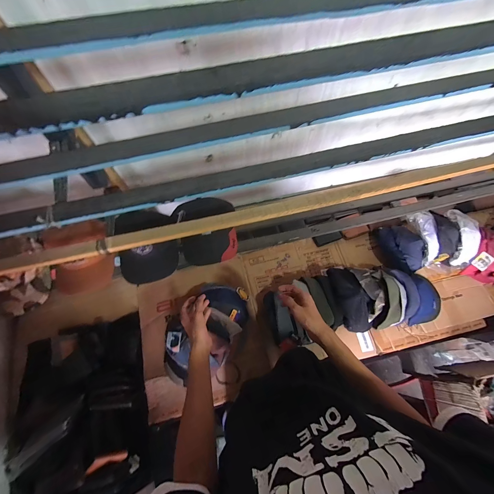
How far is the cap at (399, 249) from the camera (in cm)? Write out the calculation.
Endpoints: (376, 247), (426, 247)
Real span: about 19.3 cm
Apparent span = 426 - 376 = 50 px
Focal length: about 240 px
Depth = focal length * real span / apparent span = 240 * 19.3 / 50 = 92.6 cm
